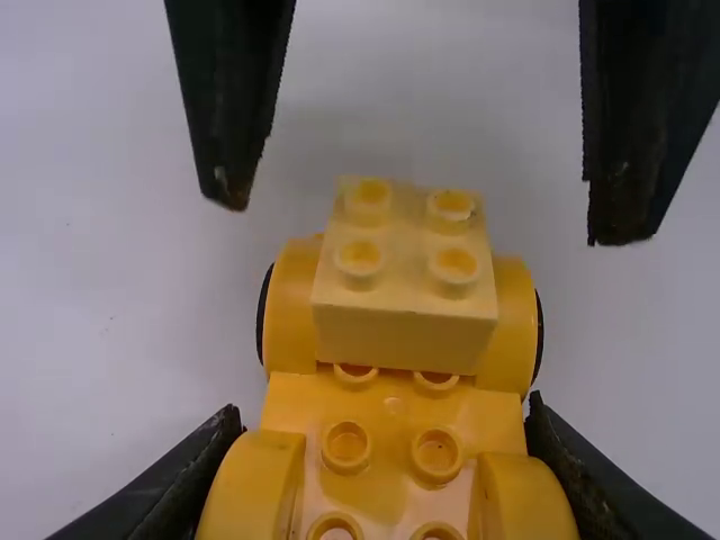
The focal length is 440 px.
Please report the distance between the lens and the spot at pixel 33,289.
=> approx. 124 mm
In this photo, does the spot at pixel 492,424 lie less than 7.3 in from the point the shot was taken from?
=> yes
